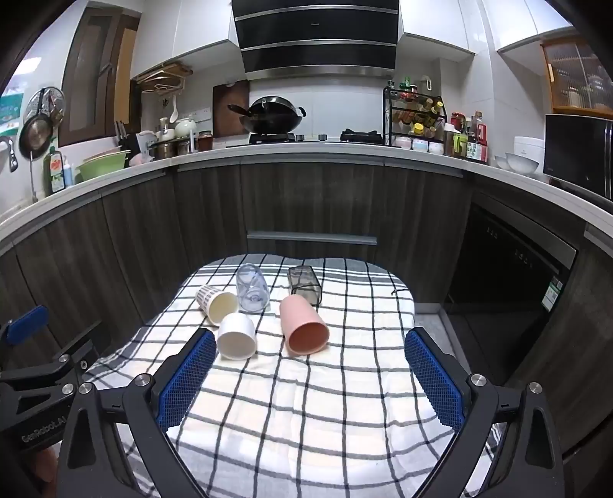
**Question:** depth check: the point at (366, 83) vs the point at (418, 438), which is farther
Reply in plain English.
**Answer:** The more distant is the point at (366, 83).

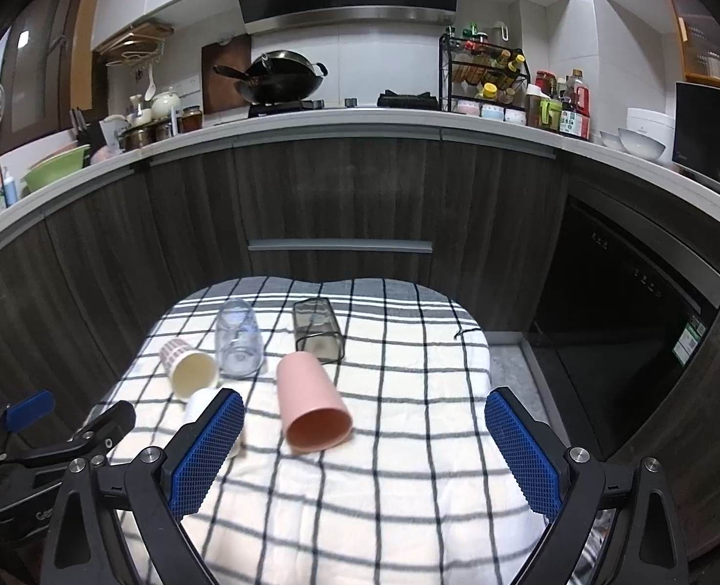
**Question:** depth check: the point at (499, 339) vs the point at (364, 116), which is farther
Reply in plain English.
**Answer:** The more distant is the point at (499, 339).

